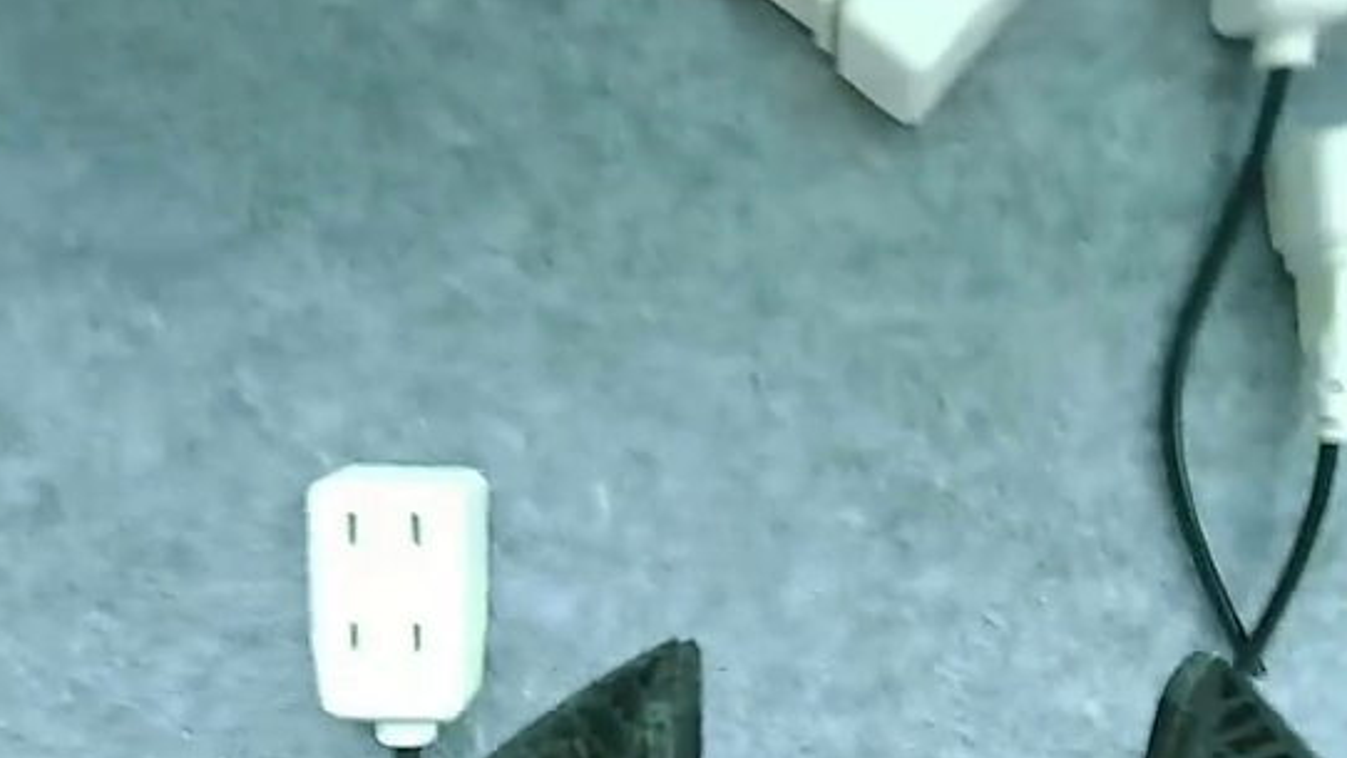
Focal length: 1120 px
If the hand sits mid-frame, which side of it, left or right, has less room to spare because of the white two-slot connector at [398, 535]? Answer: Left
Would lifting the white two-slot connector straight up in the picture leave it on the right side of the image? Answer: No
